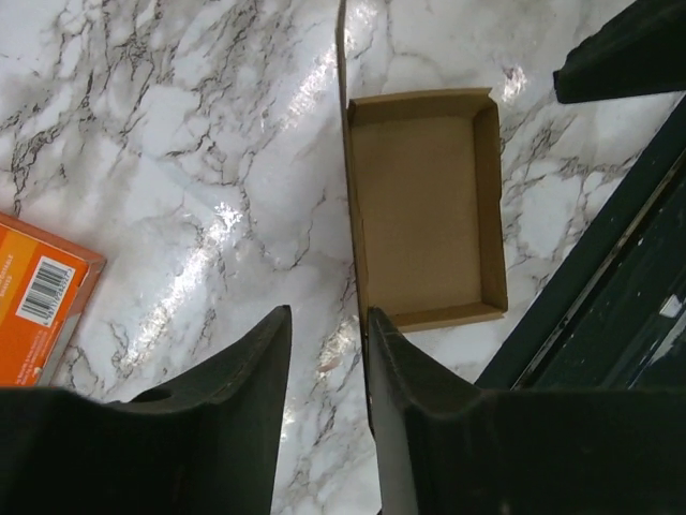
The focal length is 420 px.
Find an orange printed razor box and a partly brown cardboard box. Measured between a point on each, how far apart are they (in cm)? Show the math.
Orange printed razor box: pixel (48, 274), depth: about 22.1 cm
Partly brown cardboard box: pixel (422, 149), depth: about 26.2 cm
Offset in the image plane: about 22.0 cm
Depth offset = 26.2 - 22.1 = 4.1 cm
Total distance = sqrt(offset in the image plane^2 + depth offset^2) = sqrt(22.0^2 + 4.1^2) = 22.4 cm
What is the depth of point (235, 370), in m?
0.088
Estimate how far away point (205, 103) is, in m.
0.244
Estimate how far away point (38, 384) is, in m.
0.230
